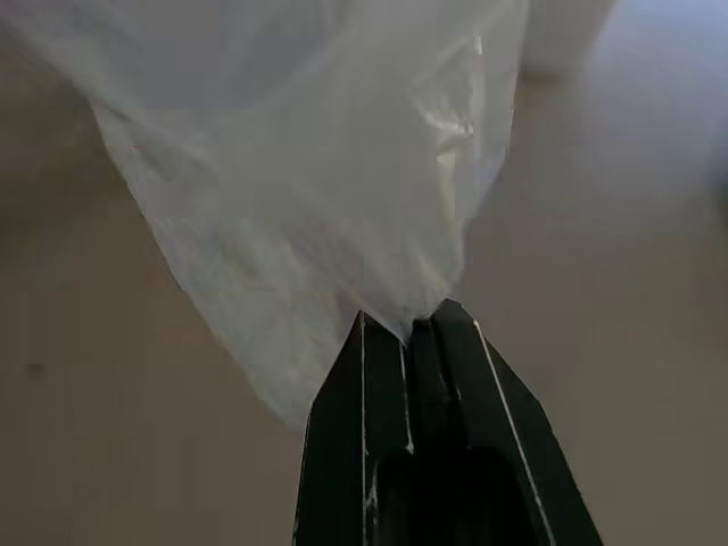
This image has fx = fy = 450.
Q1. Less than 30mm from the camera: is that where the point at (406, 416) is? Format: JSON
A1. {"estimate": false}

Q2. How far into the scene is the point at (545, 419), counting from the camera, in millimetres? Format: JSON
A2. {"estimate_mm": 64}

Q3. What depth does the camera see the point at (334, 371) at, in millimetres? Format: JSON
A3. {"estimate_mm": 70}

Q4. How long would a straight line from the point at (494, 372) to the point at (360, 358) be, in millimetres? Format: JSON
A4. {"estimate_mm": 20}

Q5. Distance from camera to the point at (360, 358): does it exceed 30mm? Format: JSON
A5. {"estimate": true}

Q6. Tell me if the point at (494, 372) is beyond 90mm from the camera. Format: JSON
A6. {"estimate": false}

Q7. How far do you reckon the point at (545, 419) is from the point at (362, 408), in millimetres? Format: JSON
A7. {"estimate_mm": 26}

